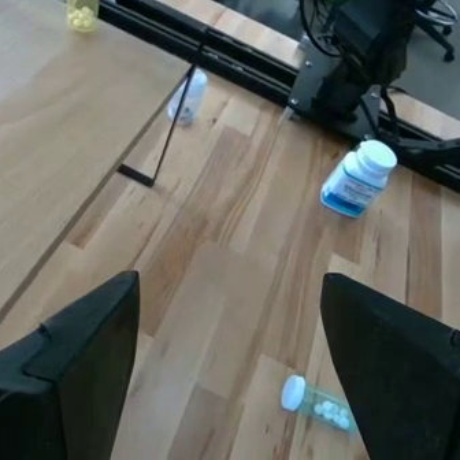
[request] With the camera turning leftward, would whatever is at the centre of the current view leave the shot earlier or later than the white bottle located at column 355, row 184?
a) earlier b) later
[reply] b) later
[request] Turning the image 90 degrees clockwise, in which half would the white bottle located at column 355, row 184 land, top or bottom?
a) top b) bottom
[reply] b) bottom
